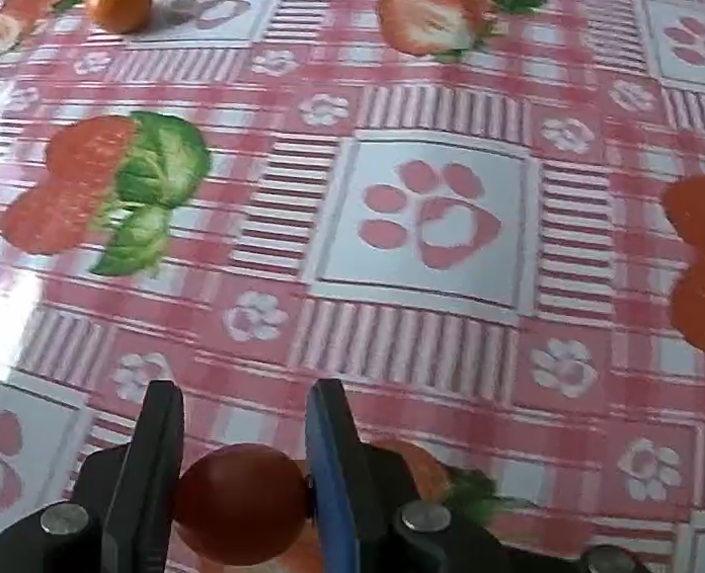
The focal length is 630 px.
Query: How far does the surface at <125, 491> lie from the point of view of this shot, in cm?
Result: 8.1
Query: depth of the surface at <109, 5>
(in cm)
Result: 26.5
Query: How much is the distance from the surface at <534, 398> to the surface at <109, 5>, in cm?
Result: 25.6
Query: Please tell me the depth of the surface at <66, 23> as seen from the camera. (in cm)
Result: 30.1
Query: Looking at this photo, what's the depth of the surface at <132, 11>, in cm?
Result: 27.1
